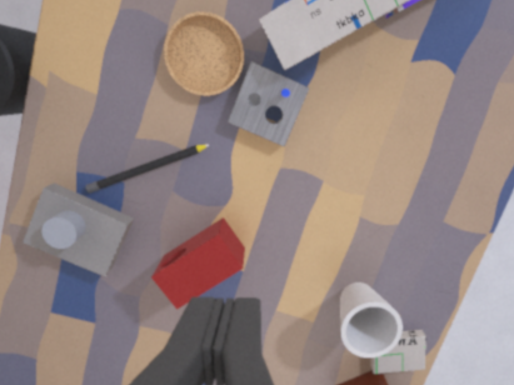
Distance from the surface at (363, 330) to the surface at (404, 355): 7 cm
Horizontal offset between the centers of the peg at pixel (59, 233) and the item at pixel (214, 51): 21 cm
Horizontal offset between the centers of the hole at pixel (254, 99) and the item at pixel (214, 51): 6 cm
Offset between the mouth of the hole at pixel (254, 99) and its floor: 1 cm
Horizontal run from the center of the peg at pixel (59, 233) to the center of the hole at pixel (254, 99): 22 cm
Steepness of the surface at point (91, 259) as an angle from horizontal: 0 deg
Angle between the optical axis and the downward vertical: 12 deg
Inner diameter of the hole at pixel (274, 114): 2 cm
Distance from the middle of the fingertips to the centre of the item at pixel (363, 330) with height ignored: 20 cm
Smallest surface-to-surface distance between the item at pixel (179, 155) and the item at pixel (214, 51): 5 cm
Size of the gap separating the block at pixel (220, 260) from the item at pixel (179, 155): 7 cm
